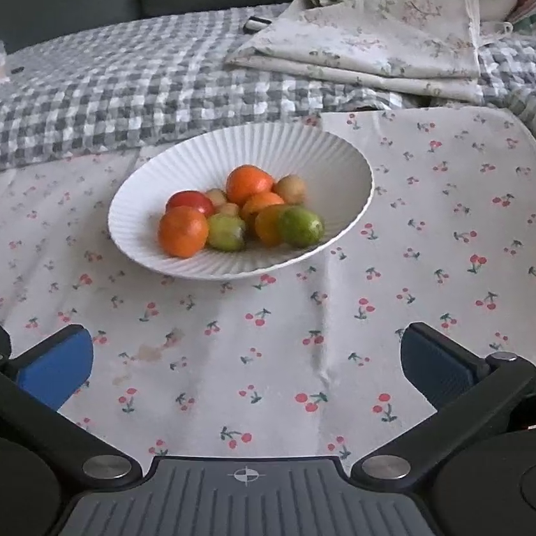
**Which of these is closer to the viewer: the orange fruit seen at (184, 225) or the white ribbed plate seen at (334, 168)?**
The orange fruit.

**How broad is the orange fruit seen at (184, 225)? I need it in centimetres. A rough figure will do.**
4 centimetres.

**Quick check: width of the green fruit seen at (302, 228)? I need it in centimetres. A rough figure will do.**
3 centimetres.

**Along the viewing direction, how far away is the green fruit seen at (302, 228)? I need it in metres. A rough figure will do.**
0.31 metres.

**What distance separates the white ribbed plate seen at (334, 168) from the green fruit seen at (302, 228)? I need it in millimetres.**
108 millimetres.

